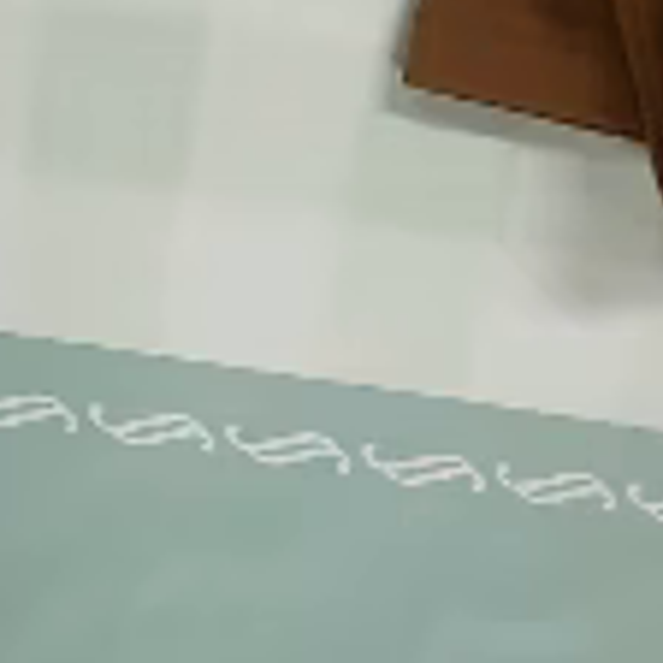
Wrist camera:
[request] What's the camera depth reading for pixel <458, 8>, in centimetres?
[reply] The camera is 34.4 cm from pixel <458, 8>.
[request] Tell me the distance between the camera and pixel <541, 281>. Give it in centimetres.
[reply] It's about 36.7 cm away.
[request] how far away is pixel <115, 133> from the camera in this shot
Give it in centimetres.
[reply] Maybe 34.1 cm.
[request] Next, the distance between pixel <441, 642> and pixel <115, 133>. Give it in centimetres.
[reply] About 16.3 cm.
[request] What's the range from the camera to pixel <441, 642>, in centimetres?
[reply] Roughly 37.6 cm from the viewpoint.
[request] Please report the distance between the lens and pixel <660, 636>. Give it in centimetres.
[reply] The depth is 38.9 cm.
